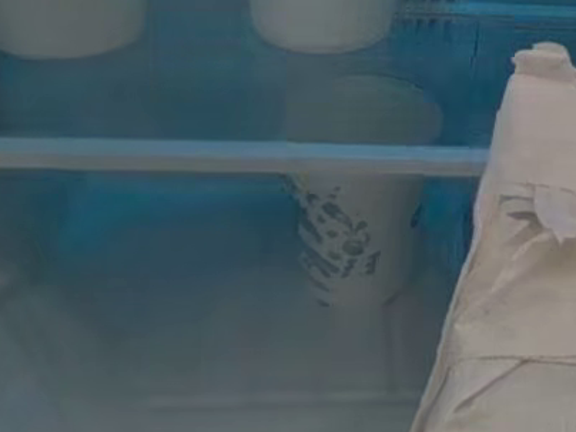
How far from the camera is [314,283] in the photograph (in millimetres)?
459

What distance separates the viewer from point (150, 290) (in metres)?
0.47

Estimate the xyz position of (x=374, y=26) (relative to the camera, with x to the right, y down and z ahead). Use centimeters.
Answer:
(3.2, -7.1, 34.5)

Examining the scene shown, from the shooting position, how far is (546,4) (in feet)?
1.48

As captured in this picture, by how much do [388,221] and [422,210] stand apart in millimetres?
21

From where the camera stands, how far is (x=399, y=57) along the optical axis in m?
0.36

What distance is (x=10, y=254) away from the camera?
1.444ft

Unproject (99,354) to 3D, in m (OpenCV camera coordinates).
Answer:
(-0.079, 0.060, 0.443)

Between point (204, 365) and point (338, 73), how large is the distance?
155 millimetres

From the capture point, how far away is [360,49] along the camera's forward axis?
1.144 feet

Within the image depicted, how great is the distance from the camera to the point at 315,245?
0.44 meters

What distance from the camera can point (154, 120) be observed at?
0.33 meters

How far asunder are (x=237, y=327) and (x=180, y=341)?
2.6cm

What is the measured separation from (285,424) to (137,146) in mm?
165

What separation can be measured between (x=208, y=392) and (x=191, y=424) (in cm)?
1.8

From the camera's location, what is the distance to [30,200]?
18.17 inches

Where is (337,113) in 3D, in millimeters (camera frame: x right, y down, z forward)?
(18, -37, 334)
